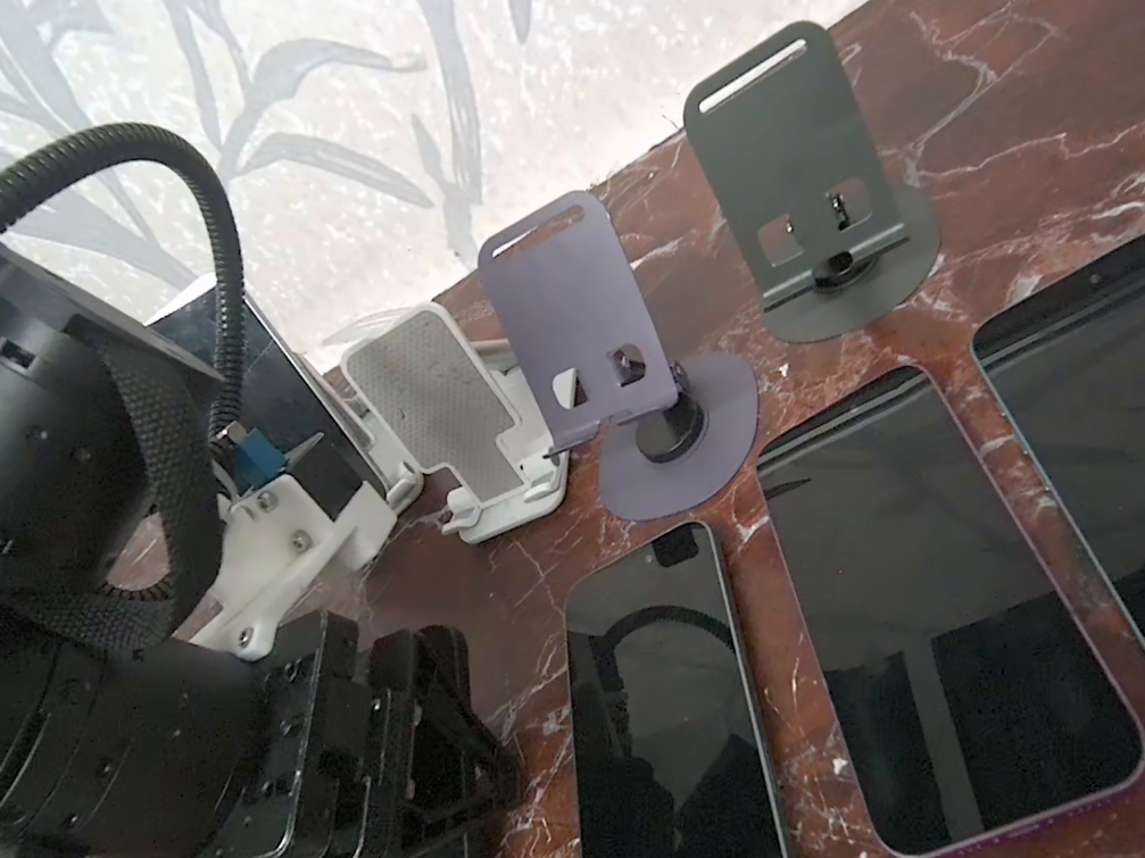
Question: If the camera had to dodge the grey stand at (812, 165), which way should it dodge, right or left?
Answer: Left.

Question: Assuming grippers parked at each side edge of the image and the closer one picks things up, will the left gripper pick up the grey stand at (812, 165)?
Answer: No.

